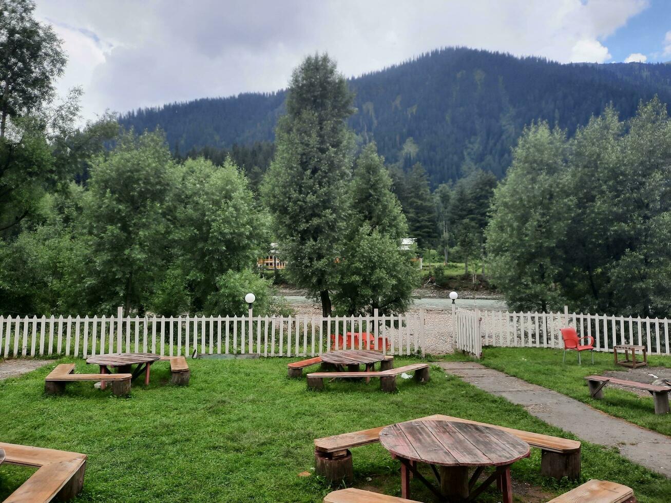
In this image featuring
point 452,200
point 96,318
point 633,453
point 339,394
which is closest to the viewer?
point 633,453

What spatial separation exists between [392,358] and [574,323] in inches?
272

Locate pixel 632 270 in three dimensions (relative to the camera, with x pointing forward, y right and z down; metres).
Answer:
(14.77, 10.38, 0.67)

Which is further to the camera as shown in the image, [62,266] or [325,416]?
[62,266]

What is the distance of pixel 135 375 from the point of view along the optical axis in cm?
805

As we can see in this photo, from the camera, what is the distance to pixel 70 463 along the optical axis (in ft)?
12.1

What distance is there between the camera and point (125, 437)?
5168mm

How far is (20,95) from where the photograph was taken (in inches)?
674

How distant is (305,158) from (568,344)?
1066cm

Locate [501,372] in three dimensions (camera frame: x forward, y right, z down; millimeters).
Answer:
(9469, 3731, 2724)

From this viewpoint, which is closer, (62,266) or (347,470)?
(347,470)

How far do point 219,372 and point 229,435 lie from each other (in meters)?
3.98

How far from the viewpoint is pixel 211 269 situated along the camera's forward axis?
60.5 feet

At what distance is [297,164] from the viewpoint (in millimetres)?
15852

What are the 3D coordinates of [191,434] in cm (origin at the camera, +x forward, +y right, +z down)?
(529, -181, 229)

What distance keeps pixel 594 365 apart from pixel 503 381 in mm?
3256

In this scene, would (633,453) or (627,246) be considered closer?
(633,453)

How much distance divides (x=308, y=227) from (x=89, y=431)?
10988 mm

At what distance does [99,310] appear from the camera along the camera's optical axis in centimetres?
1617

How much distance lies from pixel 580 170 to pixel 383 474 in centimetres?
1661

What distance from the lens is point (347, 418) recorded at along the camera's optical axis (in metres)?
5.86

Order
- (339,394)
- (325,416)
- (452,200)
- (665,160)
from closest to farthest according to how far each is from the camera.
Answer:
(325,416)
(339,394)
(665,160)
(452,200)

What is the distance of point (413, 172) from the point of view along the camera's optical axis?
69.3 metres
